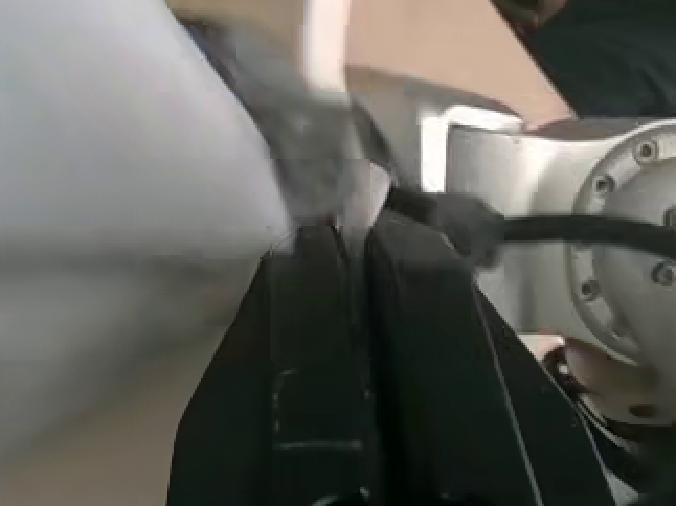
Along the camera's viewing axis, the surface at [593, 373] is 8 inches out.
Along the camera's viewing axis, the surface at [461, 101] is 7 inches out.
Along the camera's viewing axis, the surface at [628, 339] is 8 inches out.
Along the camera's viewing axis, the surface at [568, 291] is 8 inches out.
